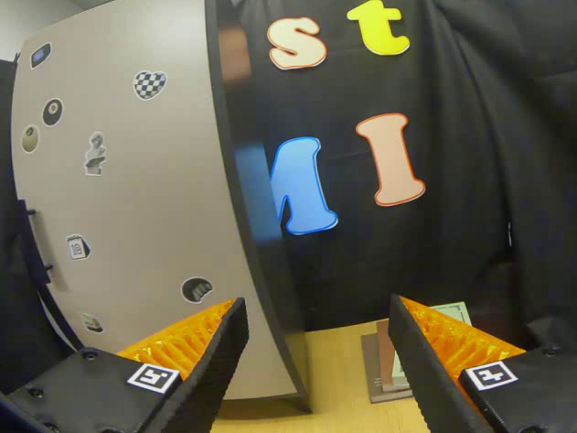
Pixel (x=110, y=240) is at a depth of 37.1 centimeters.
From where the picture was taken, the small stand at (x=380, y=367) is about 51.6 centimeters away.
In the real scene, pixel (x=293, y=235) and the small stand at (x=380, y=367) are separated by 48.1 centimeters, point to point.
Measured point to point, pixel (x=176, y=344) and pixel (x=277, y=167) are 73.4 centimeters apart.
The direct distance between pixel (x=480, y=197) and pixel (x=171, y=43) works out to 92.5 centimeters.
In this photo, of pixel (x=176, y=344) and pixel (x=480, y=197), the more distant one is pixel (x=480, y=197).
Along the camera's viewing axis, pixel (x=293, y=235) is 84.7 centimeters out.
